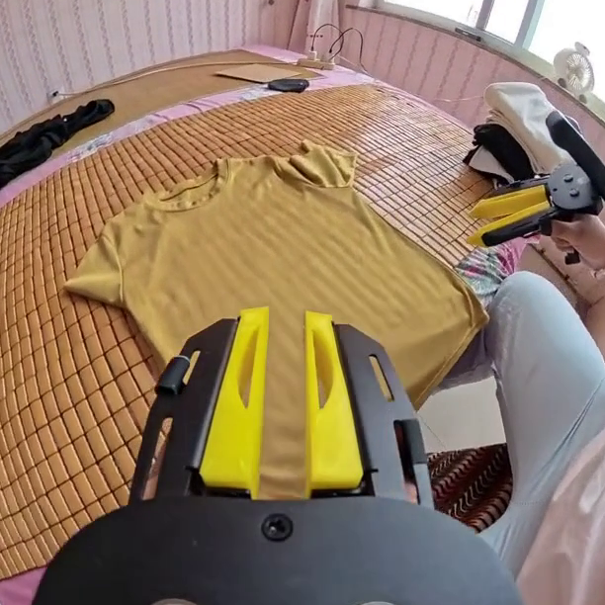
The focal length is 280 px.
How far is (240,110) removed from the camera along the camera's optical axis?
0.748 meters

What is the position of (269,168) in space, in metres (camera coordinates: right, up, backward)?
(-0.070, 0.295, -0.569)

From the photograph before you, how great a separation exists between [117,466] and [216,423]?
1.009 feet

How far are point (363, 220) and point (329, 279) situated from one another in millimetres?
157

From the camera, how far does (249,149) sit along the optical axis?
609 millimetres

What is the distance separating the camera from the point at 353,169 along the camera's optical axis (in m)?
0.599

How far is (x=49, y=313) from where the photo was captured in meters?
0.337

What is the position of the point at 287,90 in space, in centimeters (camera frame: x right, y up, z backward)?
(-4.9, 80.7, -88.0)

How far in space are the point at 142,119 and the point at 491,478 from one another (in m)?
1.274

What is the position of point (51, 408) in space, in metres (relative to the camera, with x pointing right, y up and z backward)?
(-0.337, -0.142, -0.262)

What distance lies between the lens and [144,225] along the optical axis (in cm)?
44.7

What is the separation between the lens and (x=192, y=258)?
415mm

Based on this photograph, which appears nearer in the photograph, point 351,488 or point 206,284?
point 351,488

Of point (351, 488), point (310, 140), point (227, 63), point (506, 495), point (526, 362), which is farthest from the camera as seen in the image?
point (227, 63)

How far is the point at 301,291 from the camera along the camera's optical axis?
1.327ft

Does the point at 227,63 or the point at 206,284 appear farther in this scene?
the point at 227,63

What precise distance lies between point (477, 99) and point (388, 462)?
1.945 metres

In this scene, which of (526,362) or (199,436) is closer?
(199,436)

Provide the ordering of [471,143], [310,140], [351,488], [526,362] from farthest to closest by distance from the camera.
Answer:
[471,143]
[310,140]
[526,362]
[351,488]

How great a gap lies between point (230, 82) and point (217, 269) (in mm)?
1006

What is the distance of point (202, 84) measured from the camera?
2.939 feet

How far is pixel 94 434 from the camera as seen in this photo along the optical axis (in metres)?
0.261

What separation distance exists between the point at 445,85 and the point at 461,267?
160.0 cm
